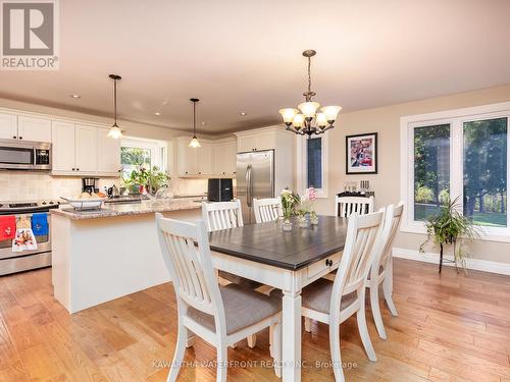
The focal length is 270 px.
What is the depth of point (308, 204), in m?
2.348
